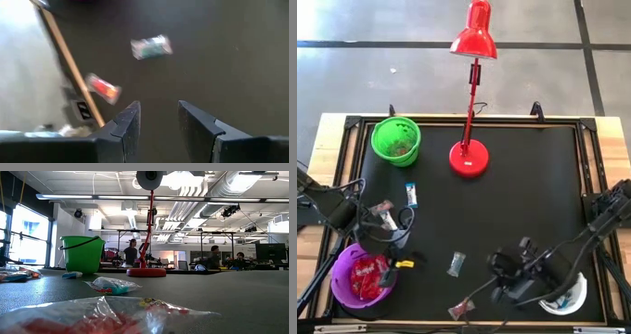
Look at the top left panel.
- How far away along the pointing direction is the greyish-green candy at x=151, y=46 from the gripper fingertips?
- That'd be 9 inches.
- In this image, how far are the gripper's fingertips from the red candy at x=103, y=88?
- The red candy at x=103, y=88 is 9 inches away.
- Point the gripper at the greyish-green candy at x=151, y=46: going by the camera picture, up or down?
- Up.
